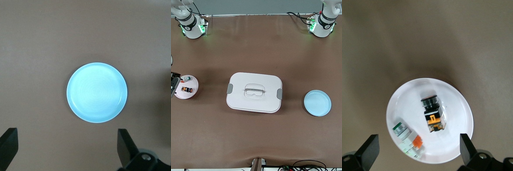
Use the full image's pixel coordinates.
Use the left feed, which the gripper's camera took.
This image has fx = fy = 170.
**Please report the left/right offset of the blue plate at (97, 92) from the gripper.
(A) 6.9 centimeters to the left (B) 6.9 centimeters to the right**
B

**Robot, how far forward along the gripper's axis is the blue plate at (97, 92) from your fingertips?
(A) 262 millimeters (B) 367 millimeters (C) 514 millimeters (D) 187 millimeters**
B

